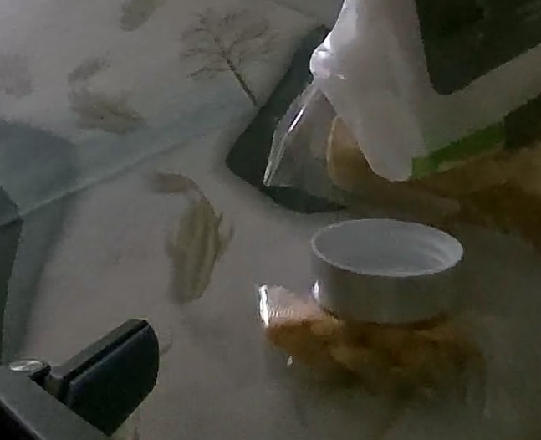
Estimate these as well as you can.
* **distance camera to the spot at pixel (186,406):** 6 in.
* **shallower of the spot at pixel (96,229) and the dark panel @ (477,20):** The dark panel @ (477,20).
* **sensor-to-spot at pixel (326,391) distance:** 6 in.
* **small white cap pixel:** (386,271)
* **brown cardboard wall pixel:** No brown cardboard wall in this image.
